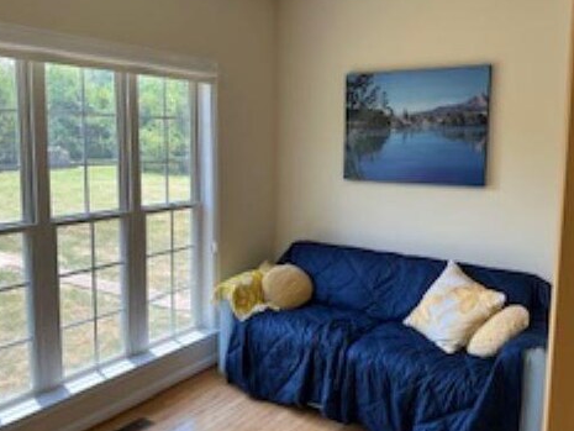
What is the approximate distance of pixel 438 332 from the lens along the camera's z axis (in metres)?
2.80

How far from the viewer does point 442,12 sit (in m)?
3.18

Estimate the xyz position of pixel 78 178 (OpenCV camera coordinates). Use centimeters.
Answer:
(-110, -20, 280)

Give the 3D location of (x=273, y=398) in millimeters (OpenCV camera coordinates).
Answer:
(-79, 1088, 3132)

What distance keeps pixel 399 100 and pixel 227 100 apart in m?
1.15

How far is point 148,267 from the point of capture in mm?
3220

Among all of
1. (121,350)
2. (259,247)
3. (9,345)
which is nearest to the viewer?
(9,345)

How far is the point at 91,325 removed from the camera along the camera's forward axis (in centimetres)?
296

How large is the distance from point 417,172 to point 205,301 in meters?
1.69

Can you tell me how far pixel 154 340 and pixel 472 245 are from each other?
2.09 metres

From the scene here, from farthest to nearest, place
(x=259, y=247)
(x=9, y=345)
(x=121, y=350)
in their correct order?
(x=259, y=247) → (x=121, y=350) → (x=9, y=345)

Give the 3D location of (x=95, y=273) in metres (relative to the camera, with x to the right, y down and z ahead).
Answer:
(-1.06, 0.32, 2.93)

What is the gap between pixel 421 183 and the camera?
3342 millimetres

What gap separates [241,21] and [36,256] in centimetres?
202

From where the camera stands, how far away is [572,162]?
534 mm

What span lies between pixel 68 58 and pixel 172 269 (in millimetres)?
1422

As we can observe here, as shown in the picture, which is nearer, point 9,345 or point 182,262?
point 9,345

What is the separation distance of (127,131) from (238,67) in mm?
996

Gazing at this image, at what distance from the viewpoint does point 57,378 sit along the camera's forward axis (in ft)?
9.19

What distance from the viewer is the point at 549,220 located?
9.65ft

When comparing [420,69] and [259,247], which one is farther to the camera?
[259,247]

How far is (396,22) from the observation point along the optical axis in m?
3.35

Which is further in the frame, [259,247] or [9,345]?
[259,247]
